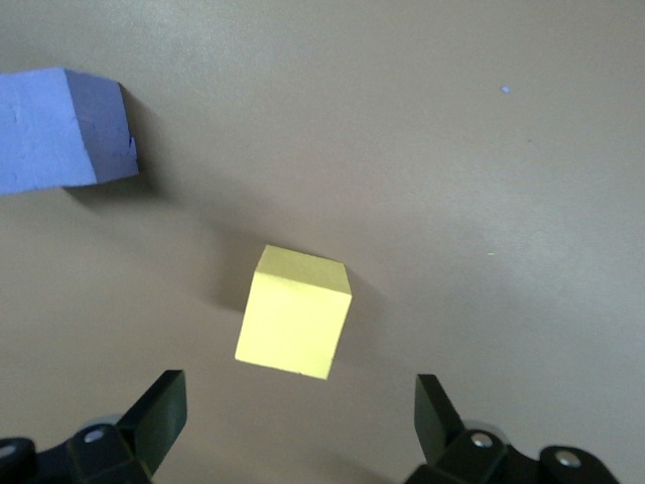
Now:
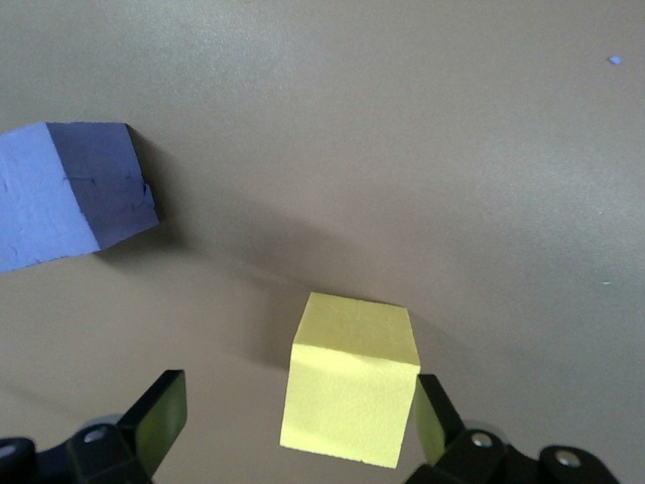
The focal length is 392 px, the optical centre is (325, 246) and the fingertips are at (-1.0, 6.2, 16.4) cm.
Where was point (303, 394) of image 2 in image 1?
[259, 314]
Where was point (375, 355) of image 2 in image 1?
[318, 285]
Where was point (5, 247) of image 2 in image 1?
[6, 172]
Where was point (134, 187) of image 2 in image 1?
[122, 138]
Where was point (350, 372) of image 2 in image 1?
[298, 298]
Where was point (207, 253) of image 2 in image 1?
[177, 205]
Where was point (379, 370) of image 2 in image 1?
[321, 296]
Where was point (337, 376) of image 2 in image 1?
[287, 300]
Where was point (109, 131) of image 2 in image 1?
[106, 86]
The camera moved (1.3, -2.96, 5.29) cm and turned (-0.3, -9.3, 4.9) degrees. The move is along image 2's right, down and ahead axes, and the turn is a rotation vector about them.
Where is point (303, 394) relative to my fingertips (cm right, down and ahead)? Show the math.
Same point in image 1: (259, 314)
Lens distortion: small
With the camera's turn undone = (259, 314) rotated by (0.3, 9.3, -4.9) degrees = (329, 314)
Shift in y = 314 - 394 = -80 px
Pixels from centre = 314 - 246 = 68 px
Depth = (focal length * move down - pixels from centre * move ahead) / shift = (392 * (-2.96) - 68 * 5.29) / (-80) = (-1160.32 - 359.72) / (-80) = -1520.04 / (-80) = 19.0 cm
Right of the camera = (x - centre x) * depth / focal length = (303 - 325) * 19.0 / 392 = -1.1 cm
Down from the camera = (y - centre y) * depth / focal length = (394 - 246) * 19.0 / 392 = 7.2 cm
Offset = (right, down, depth) - fingertips = (-1.1, 7.2, 19.0) - (-1.0, 6.2, 16.4) = (-0.1, 1.0, 2.6) cm
Between the fingers? no
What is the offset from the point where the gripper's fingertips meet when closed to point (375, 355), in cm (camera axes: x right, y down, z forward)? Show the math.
Same point in image 1: (318, 285)
Lens distortion: small
With the camera's turn undone = (318, 285) rotated by (0.3, 9.3, -4.9) degrees = (385, 281)
Shift in y = 281 - 355 = -74 px
Pixels from centre = 281 - 246 = 35 px
Depth = (focal length * move down - pixels from centre * move ahead) / shift = (392 * (-2.96) - 35 * 5.29) / (-74) = (-1160.32 - 185.15) / (-74) = -1345.47 / (-74) = 18.2 cm
Right of the camera = (x - centre x) * depth / focal length = (375 - 325) * 18.2 / 392 = 2.3 cm
Down from the camera = (y - centre y) * depth / focal length = (355 - 246) * 18.2 / 392 = 5.1 cm
Offset = (right, down, depth) - fingertips = (2.3, 5.1, 18.2) - (-1.0, 6.2, 16.4) = (3.3, -1.1, 1.8) cm
Between the fingers? no
